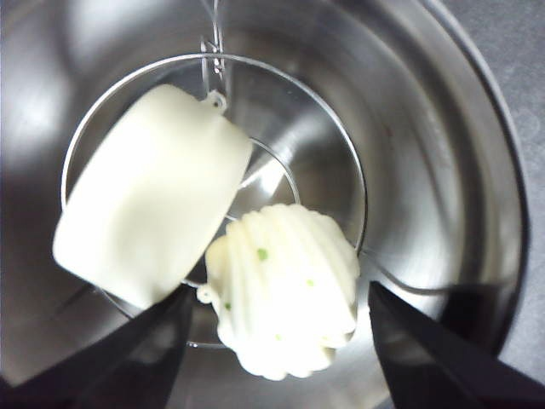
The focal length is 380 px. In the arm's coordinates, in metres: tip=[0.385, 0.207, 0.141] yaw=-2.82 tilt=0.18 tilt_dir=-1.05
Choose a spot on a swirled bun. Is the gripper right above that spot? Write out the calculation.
Swirled bun: at (286, 290)
Going straight down, the gripper lands at: (282, 295)
Error right in the image ≈ 0.002 m
Error up in the image ≈ 0.006 m
Image right, in the arm's axes = (cos(yaw), sin(yaw)) = (cos(-2.82), sin(-2.82)) = (-0.949, -0.316)
Image up, in the arm's axes = (-sin(yaw), cos(yaw)) = (0.316, -0.949)
Move = error right · image right + error up · image up = 0.002 · (-0.949, -0.316) + 0.006 · (0.316, -0.949) = (0.000, -0.006) m
Goal = tip + move = (0.385, 0.207) + (0.000, -0.006) = (0.385, 0.201) m
Length of the move = √(0.000² + (-0.006)²) = 0.006 m
Lined up (within 0.02 m)? 0.006 < 0.02, so yes
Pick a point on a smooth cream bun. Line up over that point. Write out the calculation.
Smooth cream bun: at (149, 217)
Going straight down, the gripper lands at: (282, 295)
Error right in the image ≈ -0.034 m
Error up in the image ≈ 0.029 m
Image right, in the arm's axes = (cos(yaw), sin(yaw)) = (cos(-2.82), sin(-2.82)) = (-0.949, -0.316)
Image up, in the arm's axes = (-sin(yaw), cos(yaw)) = (0.316, -0.949)
Move = error right · image right + error up · image up = -0.034 · (-0.949, -0.316) + 0.029 · (0.316, -0.949) = (0.041, -0.017) m
Goal = tip + move = (0.385, 0.207) + (0.041, -0.017) = (0.426, 0.190) m
Length of the move = √(0.041² + (-0.017)²) = 0.044 m
Already lined up (within 0.02 m)? 0.044 ≥ 0.02, so no
